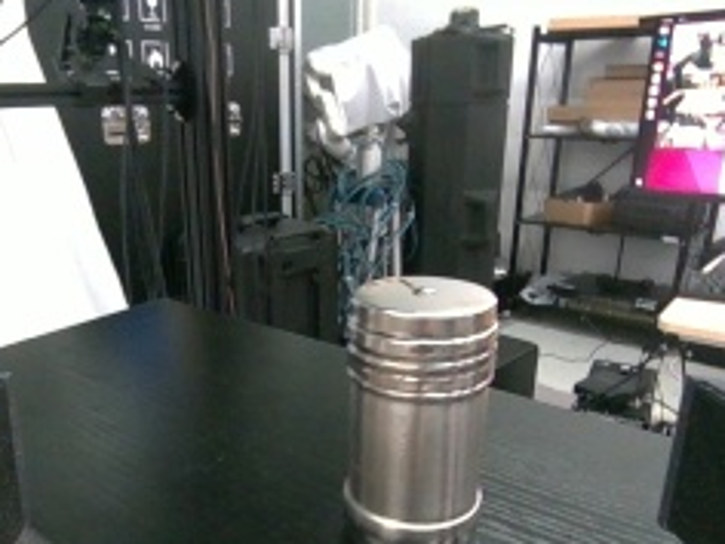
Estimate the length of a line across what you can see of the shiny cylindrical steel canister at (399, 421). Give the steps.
Actual size ≈ 3.8 cm
Endpoints: (352, 421), (488, 423)
Size in the image = √((488 − 352)² + (423 − 421)²) = 136 px
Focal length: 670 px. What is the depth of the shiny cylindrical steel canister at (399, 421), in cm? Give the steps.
Distance = focal length × actual size / size in the image = 670 × 3.8 / 136 = 18.7 cm
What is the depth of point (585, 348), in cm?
271.2
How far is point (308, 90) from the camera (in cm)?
265.8
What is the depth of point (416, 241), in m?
2.465
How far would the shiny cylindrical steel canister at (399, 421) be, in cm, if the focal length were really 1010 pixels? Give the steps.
Distance = focal length × actual size / size in the image = 1010 × 3.8 / 136 = 28.2 cm
